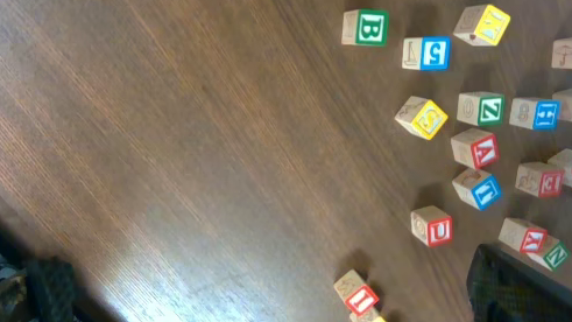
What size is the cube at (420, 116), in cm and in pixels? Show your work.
Actual size ≈ 4.3 cm
Endpoints: (405, 102), (437, 131)
Size in pixels = √((437 − 405)² + (131 − 102)²) = 43 px
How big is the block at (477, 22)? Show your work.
Actual size ≈ 4.2 cm
Endpoints: (463, 15), (502, 35)
Size in pixels = √((502 − 463)² + (35 − 15)²) = 44 px
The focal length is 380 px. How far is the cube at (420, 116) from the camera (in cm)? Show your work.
Depth = focal length × actual size / size in pixels = 380 × 4.3 / 43 = 38.0 cm
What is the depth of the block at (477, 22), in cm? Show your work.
Depth = focal length × actual size / size in pixels = 380 × 4.2 / 44 = 36.3 cm
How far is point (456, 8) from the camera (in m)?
0.384
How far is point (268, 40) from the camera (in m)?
0.353
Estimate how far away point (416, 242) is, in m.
0.442
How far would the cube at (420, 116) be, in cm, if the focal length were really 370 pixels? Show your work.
Depth = focal length × actual size / size in pixels = 370 × 4.3 / 43 = 37.0 cm
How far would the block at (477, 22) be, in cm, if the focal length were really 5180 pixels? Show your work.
Depth = focal length × actual size / size in pixels = 5180 × 4.2 / 44 = 494.5 cm
